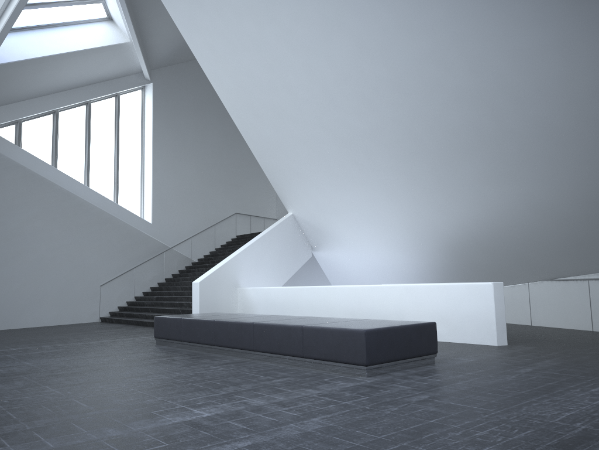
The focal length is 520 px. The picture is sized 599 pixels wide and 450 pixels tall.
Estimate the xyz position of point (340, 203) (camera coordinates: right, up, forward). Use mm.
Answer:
(1244, 653, 15876)

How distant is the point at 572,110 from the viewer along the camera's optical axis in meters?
8.29

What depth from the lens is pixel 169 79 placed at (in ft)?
73.1

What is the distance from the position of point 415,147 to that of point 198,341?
6216mm

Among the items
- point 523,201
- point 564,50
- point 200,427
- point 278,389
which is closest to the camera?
point 200,427

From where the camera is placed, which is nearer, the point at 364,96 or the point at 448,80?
the point at 448,80

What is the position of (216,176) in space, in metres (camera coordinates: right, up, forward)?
(-3.90, 2.28, 24.25)

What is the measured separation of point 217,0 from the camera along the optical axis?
38.6 feet

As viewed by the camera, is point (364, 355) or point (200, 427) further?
point (364, 355)

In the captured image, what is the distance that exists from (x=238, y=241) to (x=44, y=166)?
9016 mm

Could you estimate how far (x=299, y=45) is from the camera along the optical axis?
443 inches

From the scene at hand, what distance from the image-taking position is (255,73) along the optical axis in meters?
13.1

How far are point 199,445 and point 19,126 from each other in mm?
16576

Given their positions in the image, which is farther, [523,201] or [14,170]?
[14,170]

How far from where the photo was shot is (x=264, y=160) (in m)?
16.8

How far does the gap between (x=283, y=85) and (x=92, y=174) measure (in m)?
10.0

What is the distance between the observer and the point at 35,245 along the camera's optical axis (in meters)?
16.7

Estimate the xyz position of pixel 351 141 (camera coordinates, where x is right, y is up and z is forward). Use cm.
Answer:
(130, 207, 1286)

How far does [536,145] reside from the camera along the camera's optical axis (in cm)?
930

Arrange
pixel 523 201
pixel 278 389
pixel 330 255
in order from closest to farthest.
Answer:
pixel 278 389
pixel 523 201
pixel 330 255

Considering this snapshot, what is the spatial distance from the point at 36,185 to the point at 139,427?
1489cm

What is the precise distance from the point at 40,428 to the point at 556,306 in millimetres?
11226

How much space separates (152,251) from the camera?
20.7 m
